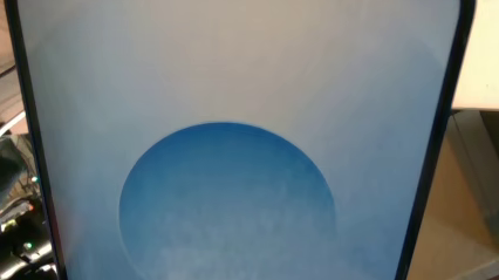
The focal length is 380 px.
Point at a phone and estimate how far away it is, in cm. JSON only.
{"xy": [239, 102], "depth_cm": 6.9}
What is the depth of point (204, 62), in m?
0.067
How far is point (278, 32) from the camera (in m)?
0.065
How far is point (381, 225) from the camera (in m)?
0.075
